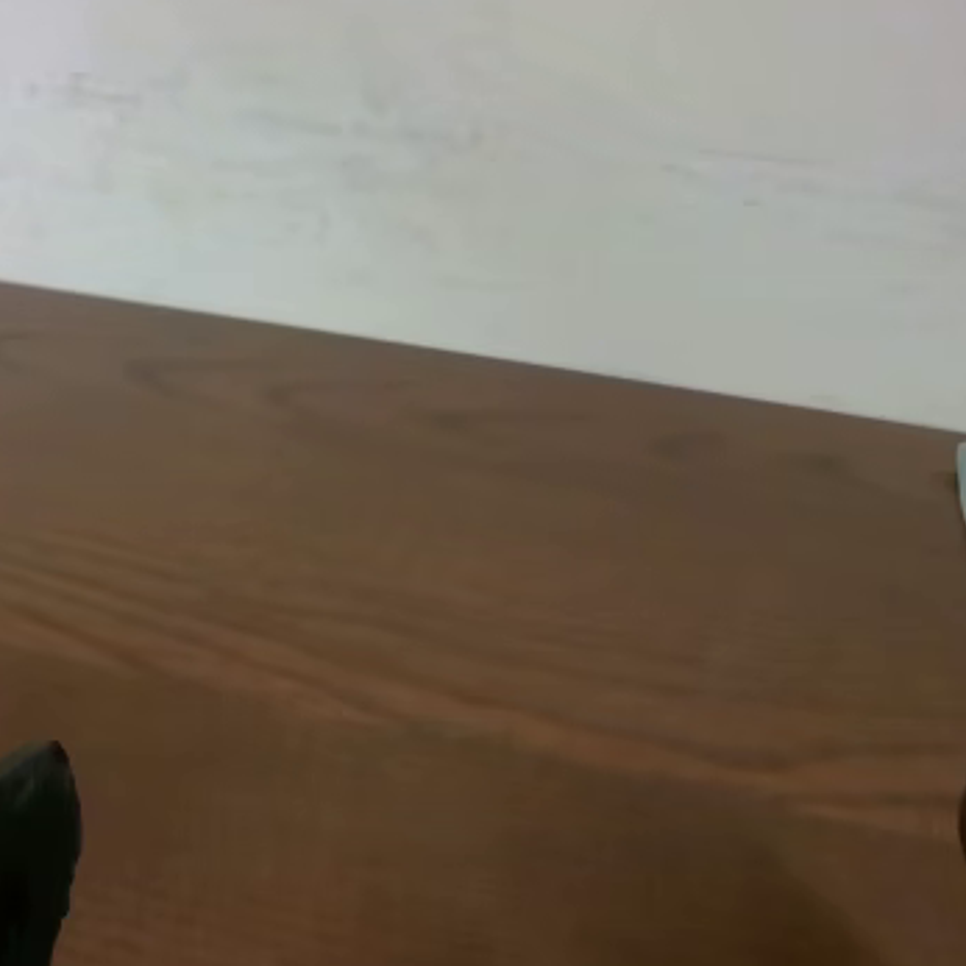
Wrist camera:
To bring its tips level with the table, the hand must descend 6.7 inches.
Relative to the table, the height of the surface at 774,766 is 0.0 inches.
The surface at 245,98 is 5.9 inches above the table.
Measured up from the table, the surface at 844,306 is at 2.8 inches.
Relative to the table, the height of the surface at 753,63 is 8.0 inches.
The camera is 9.8 inches above the table.
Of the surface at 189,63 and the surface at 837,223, the surface at 837,223 is lower.
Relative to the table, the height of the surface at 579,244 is 3.4 inches.
